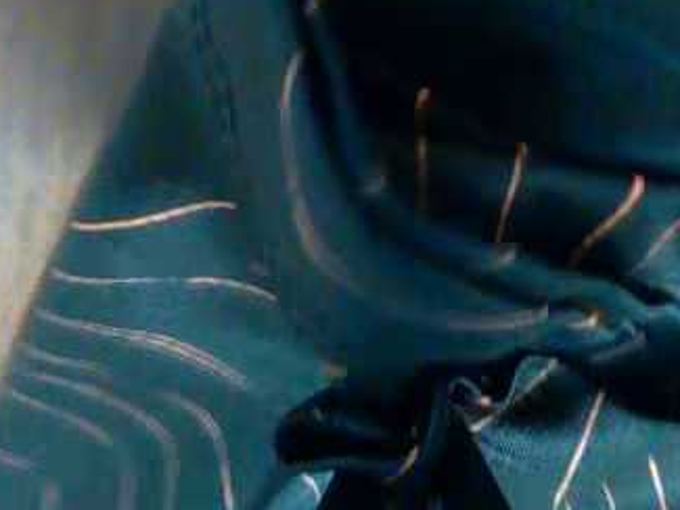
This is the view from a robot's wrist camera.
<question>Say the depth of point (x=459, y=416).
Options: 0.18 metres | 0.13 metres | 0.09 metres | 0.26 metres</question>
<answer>0.09 metres</answer>
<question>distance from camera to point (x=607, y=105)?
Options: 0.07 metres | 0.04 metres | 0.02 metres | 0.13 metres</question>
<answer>0.07 metres</answer>
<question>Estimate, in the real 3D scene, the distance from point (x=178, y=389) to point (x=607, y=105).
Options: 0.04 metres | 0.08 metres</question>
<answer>0.08 metres</answer>
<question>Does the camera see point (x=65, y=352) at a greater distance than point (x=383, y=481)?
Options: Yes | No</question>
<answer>Yes</answer>
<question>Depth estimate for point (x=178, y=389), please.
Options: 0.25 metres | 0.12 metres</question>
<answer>0.12 metres</answer>
